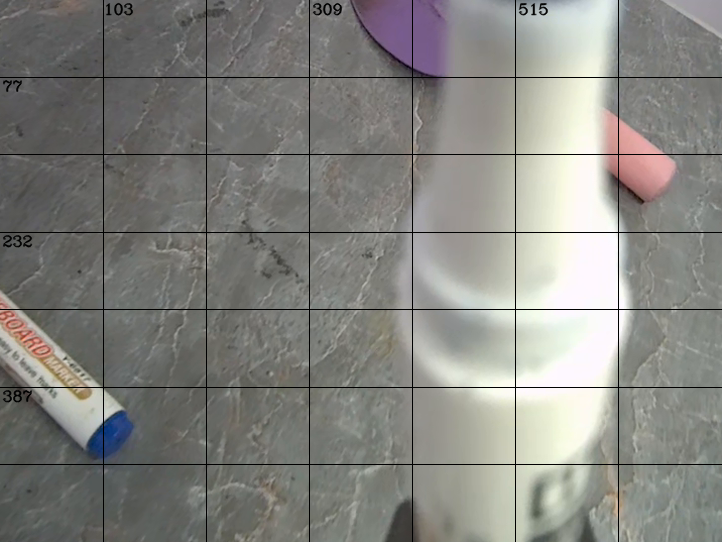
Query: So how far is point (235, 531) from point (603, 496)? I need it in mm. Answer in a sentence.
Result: They're about 134 mm apart.
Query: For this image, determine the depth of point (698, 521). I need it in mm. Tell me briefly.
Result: Estimated at 267 mm.
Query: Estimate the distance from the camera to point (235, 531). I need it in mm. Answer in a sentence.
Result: I'd estimate 236 mm.
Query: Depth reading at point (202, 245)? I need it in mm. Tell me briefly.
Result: Roughly 282 mm from the viewpoint.
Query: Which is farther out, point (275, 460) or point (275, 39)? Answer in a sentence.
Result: Point (275, 39) is further away.
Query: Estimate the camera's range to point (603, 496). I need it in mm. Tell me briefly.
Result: Approximately 265 mm.
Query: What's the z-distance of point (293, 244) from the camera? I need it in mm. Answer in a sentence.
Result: I'd estimate 291 mm.
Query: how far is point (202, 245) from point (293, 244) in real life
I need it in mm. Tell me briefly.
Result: About 35 mm, straight-line.
